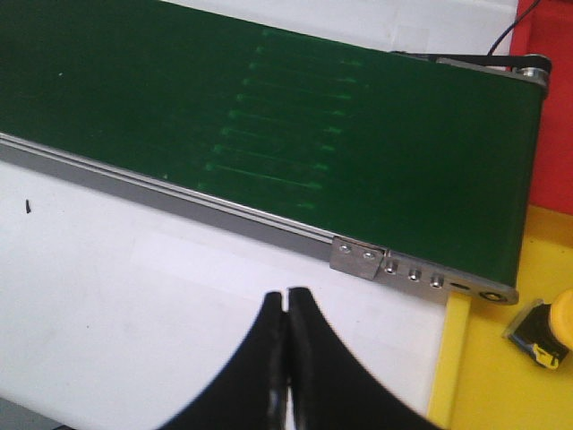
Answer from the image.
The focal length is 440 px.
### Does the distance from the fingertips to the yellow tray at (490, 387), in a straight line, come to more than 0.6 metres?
no

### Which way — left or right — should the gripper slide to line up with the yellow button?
right

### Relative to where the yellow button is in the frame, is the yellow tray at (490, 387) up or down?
down

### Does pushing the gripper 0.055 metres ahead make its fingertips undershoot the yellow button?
yes

